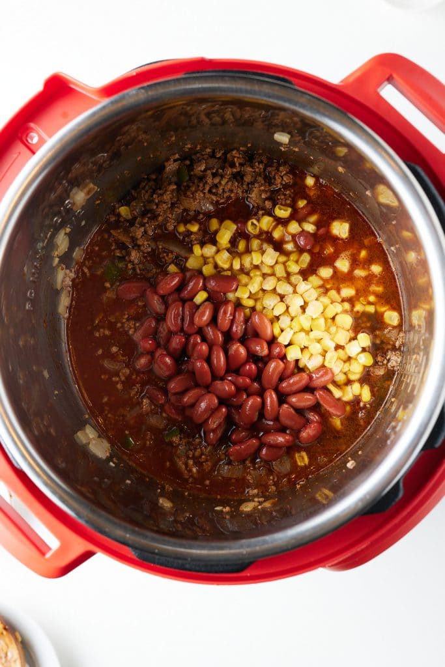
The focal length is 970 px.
[request] How broad is the food in bowl at pixel 232,325? Tell me briefly.
[reply] About 214 mm.
[request] how big is the pile of kidney beans at pixel 225,367 lengthwise
Tell me briefly.
[reply] Somewhere around 142 mm.
[request] Where along the depth axis is the pile of kidney beans at pixel 225,367, counting from the camera? Answer in a sentence.
[reply] The pile of kidney beans at pixel 225,367 sits about 555 mm away.
